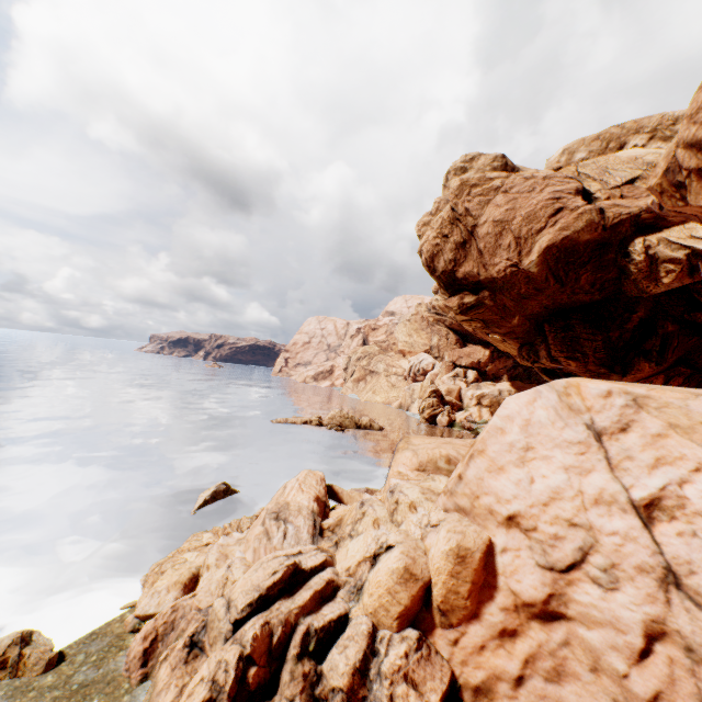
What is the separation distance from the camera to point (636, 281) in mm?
30672

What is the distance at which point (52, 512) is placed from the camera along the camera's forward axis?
2044 centimetres

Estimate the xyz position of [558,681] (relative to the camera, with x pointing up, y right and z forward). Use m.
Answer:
(-7.17, 4.50, 7.61)

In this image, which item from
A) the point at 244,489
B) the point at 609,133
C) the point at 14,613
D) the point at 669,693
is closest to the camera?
the point at 669,693

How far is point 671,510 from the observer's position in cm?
742

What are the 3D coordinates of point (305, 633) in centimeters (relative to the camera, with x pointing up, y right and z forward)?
(-671, -108, 834)

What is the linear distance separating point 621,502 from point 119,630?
16.5m

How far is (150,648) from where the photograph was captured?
33.9ft

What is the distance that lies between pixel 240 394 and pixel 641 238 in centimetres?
7105

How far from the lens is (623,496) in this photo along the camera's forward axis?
25.7 ft

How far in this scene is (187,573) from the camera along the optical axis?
493 inches

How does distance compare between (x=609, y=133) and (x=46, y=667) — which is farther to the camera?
(x=609, y=133)

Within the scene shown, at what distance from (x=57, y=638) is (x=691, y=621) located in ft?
60.4

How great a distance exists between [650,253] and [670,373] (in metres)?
14.4

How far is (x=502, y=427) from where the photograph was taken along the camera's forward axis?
943 centimetres

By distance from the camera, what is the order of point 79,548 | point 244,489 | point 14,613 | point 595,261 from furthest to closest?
point 595,261
point 244,489
point 79,548
point 14,613

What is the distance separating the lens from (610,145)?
38656 mm

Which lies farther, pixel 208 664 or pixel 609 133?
pixel 609 133

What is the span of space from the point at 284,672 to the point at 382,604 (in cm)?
257

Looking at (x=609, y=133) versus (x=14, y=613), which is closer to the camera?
(x=14, y=613)

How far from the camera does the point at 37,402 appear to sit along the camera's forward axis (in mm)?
48188

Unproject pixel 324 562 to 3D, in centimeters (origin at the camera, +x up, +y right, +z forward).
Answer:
(-609, -78, 1012)

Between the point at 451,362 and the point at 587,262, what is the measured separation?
4510 cm
